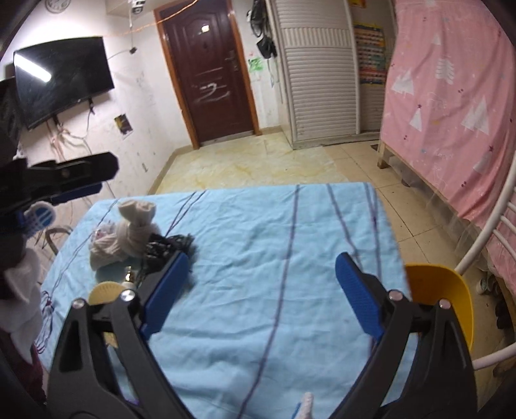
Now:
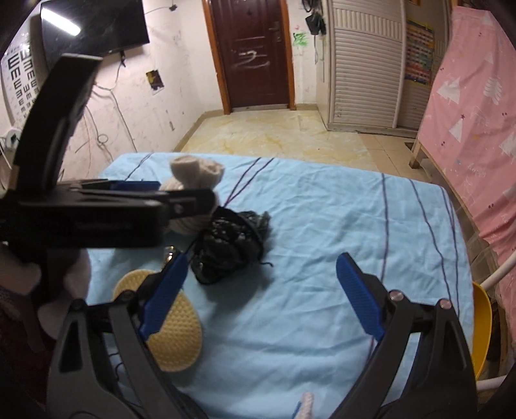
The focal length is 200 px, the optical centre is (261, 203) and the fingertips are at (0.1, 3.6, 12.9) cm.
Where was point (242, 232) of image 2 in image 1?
[167, 249]
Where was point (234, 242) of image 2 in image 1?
[162, 256]
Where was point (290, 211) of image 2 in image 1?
[212, 231]
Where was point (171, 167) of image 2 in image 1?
[119, 210]
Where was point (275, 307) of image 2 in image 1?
[196, 303]
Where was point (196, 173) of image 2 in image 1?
[134, 213]
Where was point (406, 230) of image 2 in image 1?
[314, 230]
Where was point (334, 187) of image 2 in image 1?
[248, 206]
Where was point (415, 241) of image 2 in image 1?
[323, 239]
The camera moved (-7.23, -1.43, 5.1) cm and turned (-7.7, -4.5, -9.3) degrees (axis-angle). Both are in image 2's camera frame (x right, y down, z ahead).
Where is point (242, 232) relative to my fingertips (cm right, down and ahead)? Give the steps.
In image 1: (167, 249)
Lens distortion: too large to triangulate
Depth by eye ≈ 14.3 cm
Right of the camera = (x − centre x) × depth / focal length = (242 − 261) × 14.3 / 200 = -1.4 cm
Down from the camera = (y − centre y) × depth / focal length = (232 − 203) × 14.3 / 200 = 2.1 cm
Offset = (right, down, depth) − fingertips = (-1.4, 2.1, 14.3) − (0.1, 3.6, 12.9) = (-1.5, -1.5, 1.4) cm
If I closed now, would that point be between the fingertips? no
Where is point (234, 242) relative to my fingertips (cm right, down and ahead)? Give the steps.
In image 1: (162, 256)
Lens distortion: too large to triangulate
Depth by eye ≈ 13.8 cm
Right of the camera = (x − centre x) × depth / focal length = (234 − 261) × 13.8 / 200 = -1.9 cm
Down from the camera = (y − centre y) × depth / focal length = (242 − 203) × 13.8 / 200 = 2.7 cm
Offset = (right, down, depth) − fingertips = (-1.9, 2.7, 13.8) − (0.1, 3.6, 12.9) = (-2.0, -0.9, 0.9) cm
If I closed now, would that point be between the fingertips? maybe
